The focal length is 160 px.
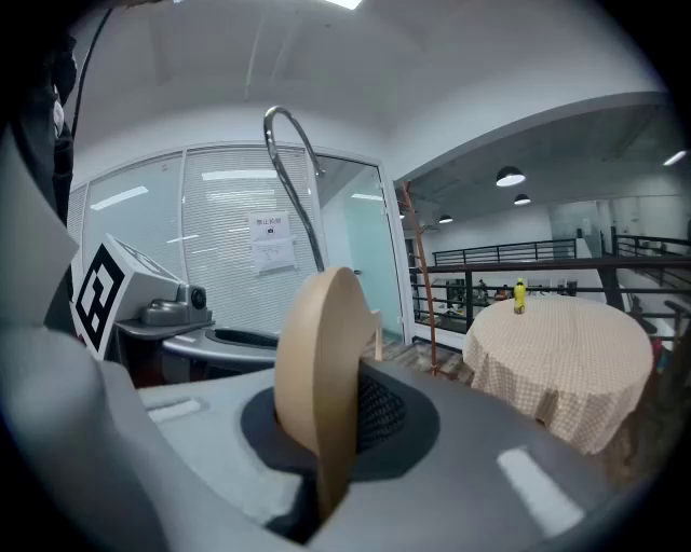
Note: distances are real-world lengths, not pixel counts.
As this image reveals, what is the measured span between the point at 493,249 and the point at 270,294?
26.157ft

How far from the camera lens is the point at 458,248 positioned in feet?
21.91

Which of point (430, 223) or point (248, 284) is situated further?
point (430, 223)

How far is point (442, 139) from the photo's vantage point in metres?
1.30

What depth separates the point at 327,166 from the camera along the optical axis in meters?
1.74

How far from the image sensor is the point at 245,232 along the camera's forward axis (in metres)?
1.16

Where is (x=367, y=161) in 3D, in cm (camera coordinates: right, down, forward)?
(26.4, -142.1, 176.3)

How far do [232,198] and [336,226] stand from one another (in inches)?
81.47

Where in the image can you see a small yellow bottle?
[518,294]

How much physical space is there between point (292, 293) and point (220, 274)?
0.60 m

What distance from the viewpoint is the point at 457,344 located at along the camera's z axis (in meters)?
1.65

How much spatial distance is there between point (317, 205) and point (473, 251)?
24.717 feet

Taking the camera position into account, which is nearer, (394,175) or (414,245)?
(394,175)

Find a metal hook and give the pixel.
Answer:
(287, 183)

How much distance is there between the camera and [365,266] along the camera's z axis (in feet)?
8.32

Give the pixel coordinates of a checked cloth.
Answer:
(561, 357)

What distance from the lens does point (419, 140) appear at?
1516 millimetres

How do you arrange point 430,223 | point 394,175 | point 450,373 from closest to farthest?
point 450,373
point 394,175
point 430,223

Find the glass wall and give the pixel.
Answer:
(351, 237)

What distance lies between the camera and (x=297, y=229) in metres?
1.37

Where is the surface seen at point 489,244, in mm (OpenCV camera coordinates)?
(5942, -1320, 5416)
